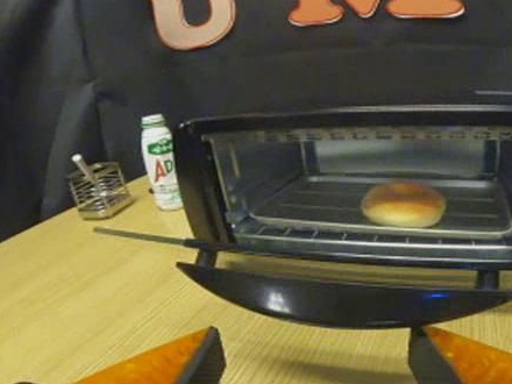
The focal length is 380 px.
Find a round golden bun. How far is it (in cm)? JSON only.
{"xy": [402, 203], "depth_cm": 32.8}
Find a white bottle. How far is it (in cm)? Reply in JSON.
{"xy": [154, 125], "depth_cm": 58.3}
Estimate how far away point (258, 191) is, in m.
0.395
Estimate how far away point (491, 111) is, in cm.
21.6
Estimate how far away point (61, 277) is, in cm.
40.4
